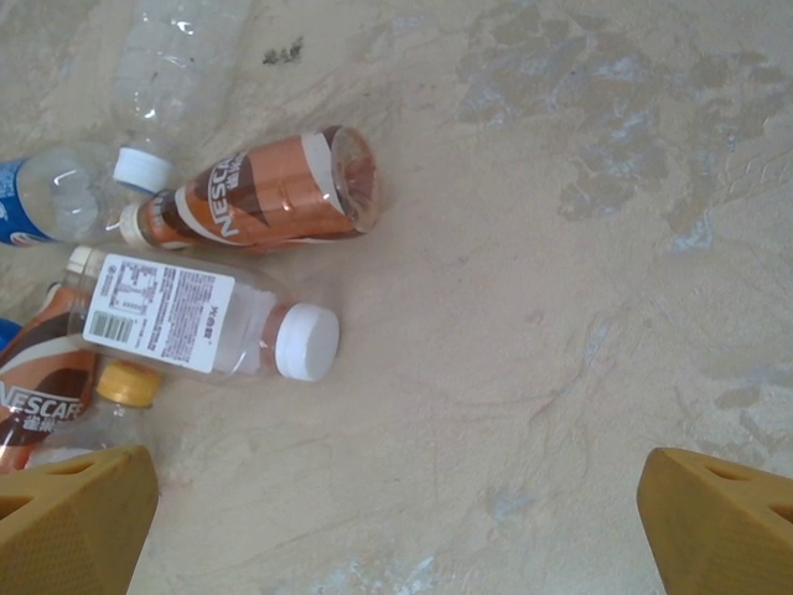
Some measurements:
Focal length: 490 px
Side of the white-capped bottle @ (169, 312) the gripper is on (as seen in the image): right
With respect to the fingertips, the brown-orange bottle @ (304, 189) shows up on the left side of the frame.
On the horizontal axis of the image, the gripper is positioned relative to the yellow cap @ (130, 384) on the right.
